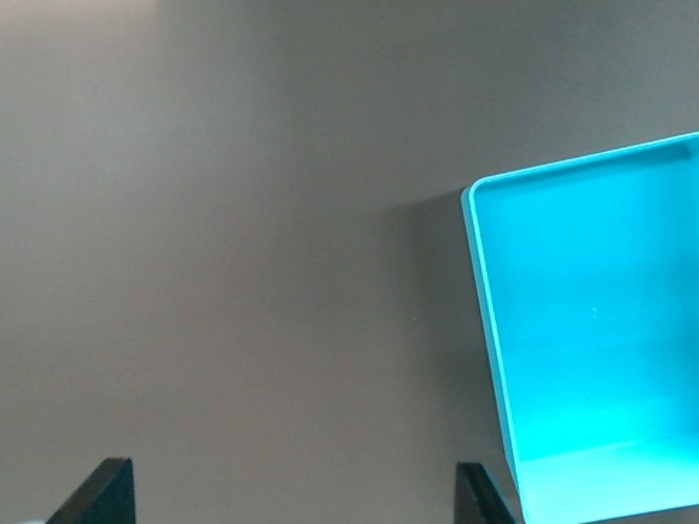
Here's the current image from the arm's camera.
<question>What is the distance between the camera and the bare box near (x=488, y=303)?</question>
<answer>It's roughly 498 mm from the lens.</answer>
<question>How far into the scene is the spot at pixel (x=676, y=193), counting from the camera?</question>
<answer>Depth: 548 mm.</answer>
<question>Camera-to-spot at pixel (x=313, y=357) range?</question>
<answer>Roughly 568 mm.</answer>
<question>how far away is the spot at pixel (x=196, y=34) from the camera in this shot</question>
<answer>The camera is 532 mm from the spot at pixel (x=196, y=34).</answer>
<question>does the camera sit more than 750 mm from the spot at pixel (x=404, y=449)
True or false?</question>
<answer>false</answer>
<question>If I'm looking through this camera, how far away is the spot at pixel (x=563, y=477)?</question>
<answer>Depth: 549 mm.</answer>
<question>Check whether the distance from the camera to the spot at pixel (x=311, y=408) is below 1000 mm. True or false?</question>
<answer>true</answer>
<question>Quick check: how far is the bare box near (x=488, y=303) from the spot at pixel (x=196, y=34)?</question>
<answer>Estimated: 377 mm.</answer>
